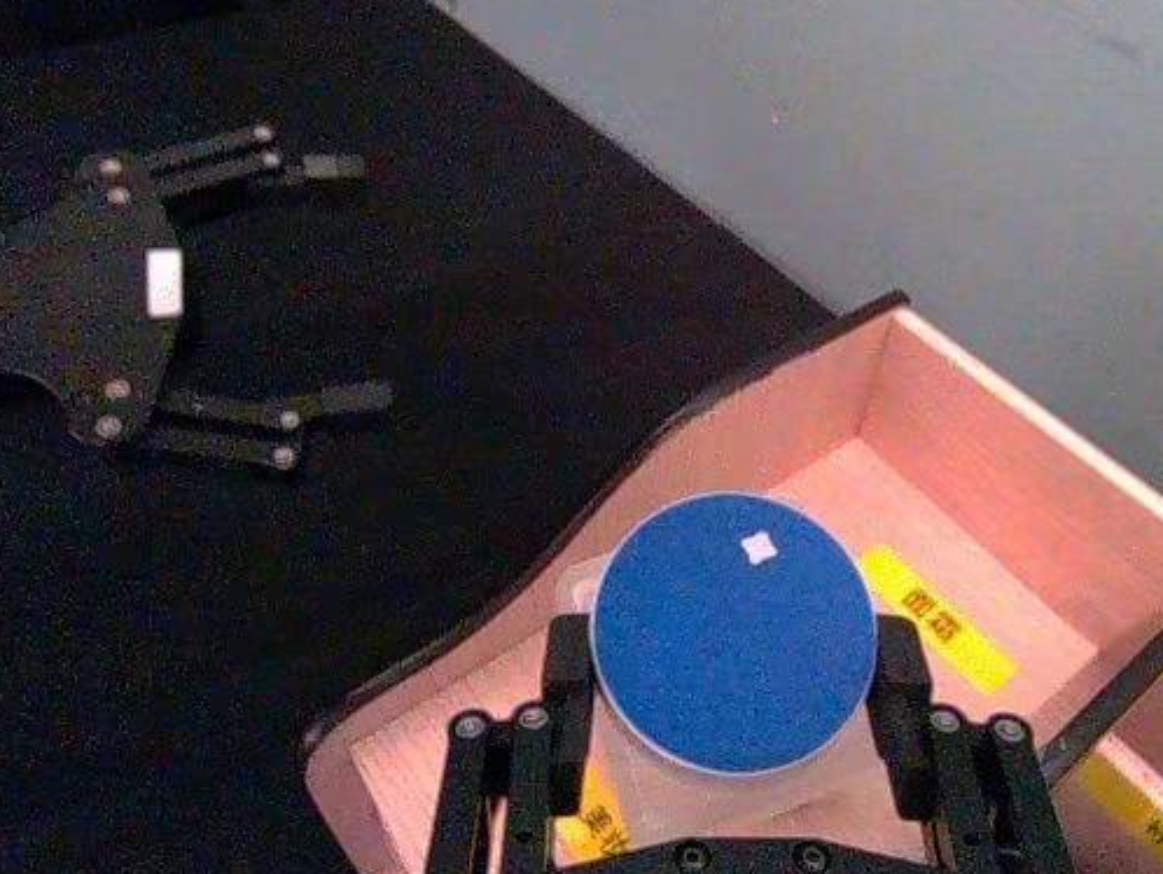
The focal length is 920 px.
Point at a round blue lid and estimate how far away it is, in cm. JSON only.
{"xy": [732, 629], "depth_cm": 15.0}
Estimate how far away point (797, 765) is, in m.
0.142
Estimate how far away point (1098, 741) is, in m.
0.185
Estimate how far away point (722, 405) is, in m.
0.230
